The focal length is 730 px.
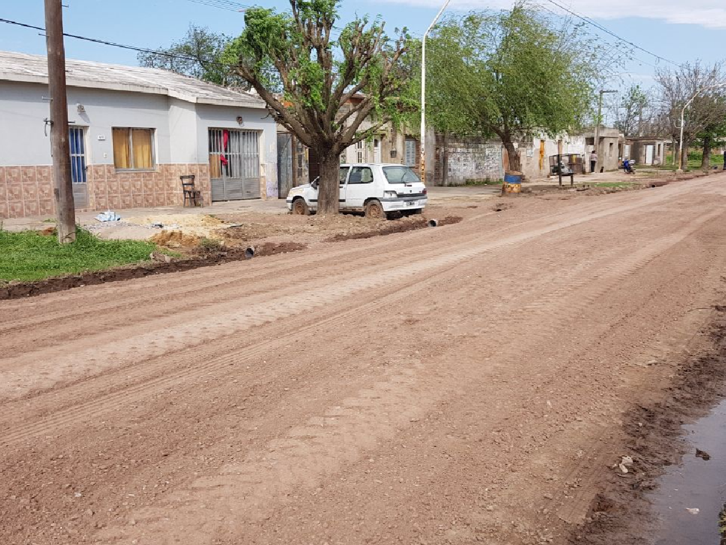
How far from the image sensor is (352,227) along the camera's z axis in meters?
18.3

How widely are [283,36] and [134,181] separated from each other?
8.03m

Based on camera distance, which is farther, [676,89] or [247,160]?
[676,89]

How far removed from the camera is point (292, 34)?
20.0 meters

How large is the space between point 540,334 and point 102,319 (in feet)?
15.8

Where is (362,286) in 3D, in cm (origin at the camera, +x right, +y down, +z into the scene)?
(0, 19, 1009)

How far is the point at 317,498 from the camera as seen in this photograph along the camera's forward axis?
412 centimetres

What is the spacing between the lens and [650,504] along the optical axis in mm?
4352

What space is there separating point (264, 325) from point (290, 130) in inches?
551

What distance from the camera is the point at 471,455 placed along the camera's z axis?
15.5 feet

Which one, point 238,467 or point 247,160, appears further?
point 247,160

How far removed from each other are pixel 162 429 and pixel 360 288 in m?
5.15

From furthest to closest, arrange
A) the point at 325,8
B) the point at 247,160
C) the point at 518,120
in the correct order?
the point at 518,120 → the point at 247,160 → the point at 325,8

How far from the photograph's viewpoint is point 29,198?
21.4m

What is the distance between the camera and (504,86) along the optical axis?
31.8 m

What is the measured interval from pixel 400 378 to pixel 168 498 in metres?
2.48

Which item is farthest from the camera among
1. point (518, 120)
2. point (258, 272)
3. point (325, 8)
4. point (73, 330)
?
point (518, 120)

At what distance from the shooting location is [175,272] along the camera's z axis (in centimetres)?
1203

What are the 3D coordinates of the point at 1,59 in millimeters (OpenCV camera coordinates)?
(-10988, -6462, 22328)

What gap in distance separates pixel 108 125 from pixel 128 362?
1892 cm

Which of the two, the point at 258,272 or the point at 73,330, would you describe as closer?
the point at 73,330

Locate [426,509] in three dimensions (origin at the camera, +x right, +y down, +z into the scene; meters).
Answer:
(0.35, 1.30, 4.04)

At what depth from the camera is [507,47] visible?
32125 millimetres
